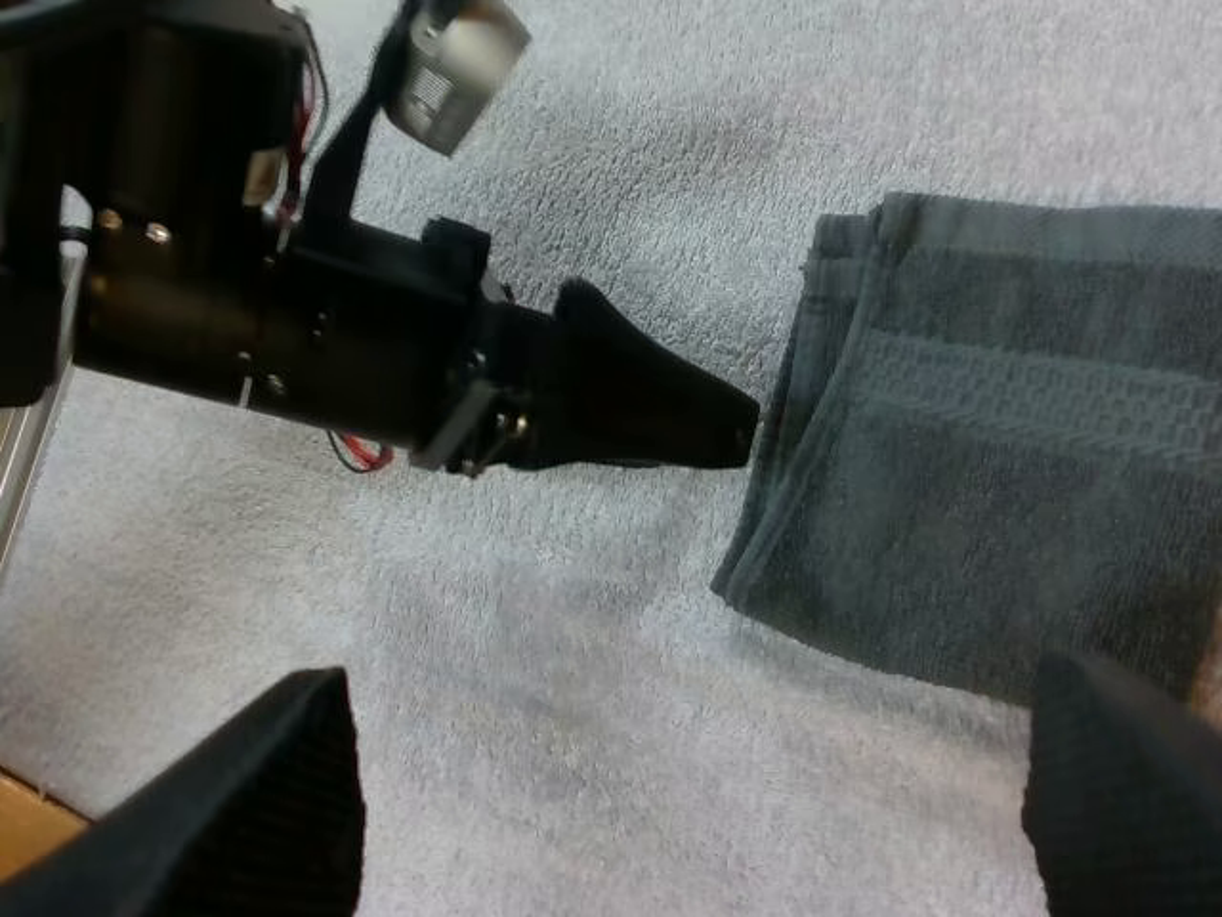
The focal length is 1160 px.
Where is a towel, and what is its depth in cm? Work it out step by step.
Pixel: (991, 497)
Endpoints: (961, 689), (987, 200)
Apparent size = sqrt((987 - 961)^2 + (689 - 200)^2) = 490 px
True size: about 16.8 cm
Depth = focal length * true size / apparent size = 1160 * 16.8 / 490 = 39.8 cm
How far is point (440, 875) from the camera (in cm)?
44.5
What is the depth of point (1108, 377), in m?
0.373
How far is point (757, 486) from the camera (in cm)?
42.0
